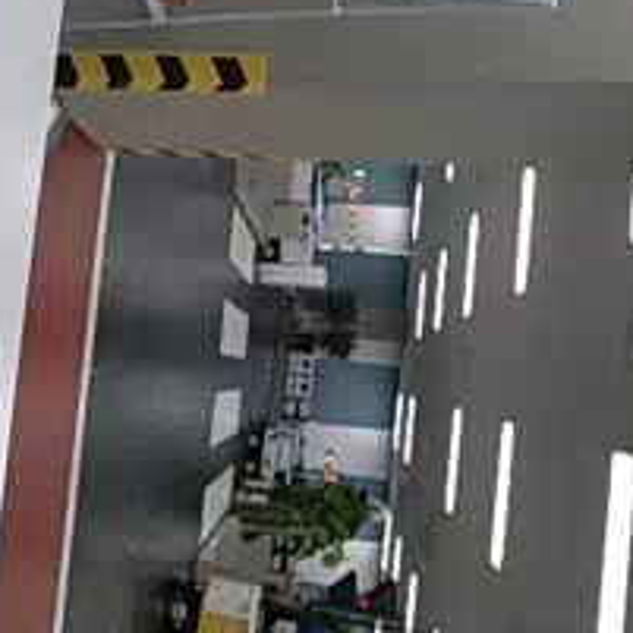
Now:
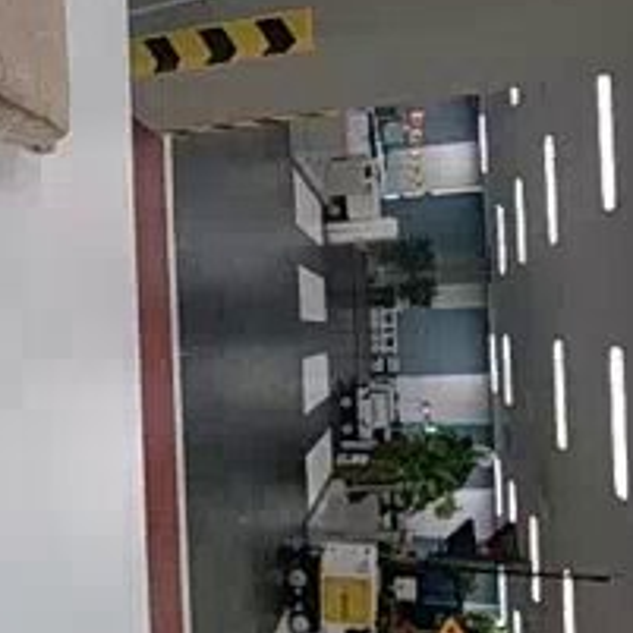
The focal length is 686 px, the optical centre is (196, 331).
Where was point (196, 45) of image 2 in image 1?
[151, 69]
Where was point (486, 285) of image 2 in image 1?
[402, 345]
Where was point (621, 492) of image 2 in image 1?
[496, 562]
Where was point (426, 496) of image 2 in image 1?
[317, 542]
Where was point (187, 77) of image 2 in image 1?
[137, 98]
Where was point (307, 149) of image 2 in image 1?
[250, 188]
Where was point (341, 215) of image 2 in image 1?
[274, 257]
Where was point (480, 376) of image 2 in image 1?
[384, 432]
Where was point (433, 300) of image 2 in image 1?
[350, 353]
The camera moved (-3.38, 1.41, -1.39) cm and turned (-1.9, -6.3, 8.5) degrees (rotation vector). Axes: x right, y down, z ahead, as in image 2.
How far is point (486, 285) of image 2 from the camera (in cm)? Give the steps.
Same point in image 1: (402, 345)
Lens distortion: small
Corrected for the turn = (402, 345) rotated by (1.9, 6.3, -8.5) degrees = (485, 285)
Shift in x = 485 - 486 = -1 px, too small to triangulate
Estimated depth ≈ 1191.8 cm
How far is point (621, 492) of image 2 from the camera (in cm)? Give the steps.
Same point in image 1: (496, 562)
Lens distortion: small
Corrected for the turn = (496, 562) rotated by (1.9, 6.3, -8.5) degrees = (619, 495)
Shift in y = 495 - 492 = 3 px, too small to triangulate
Estimated depth ≈ 558.6 cm
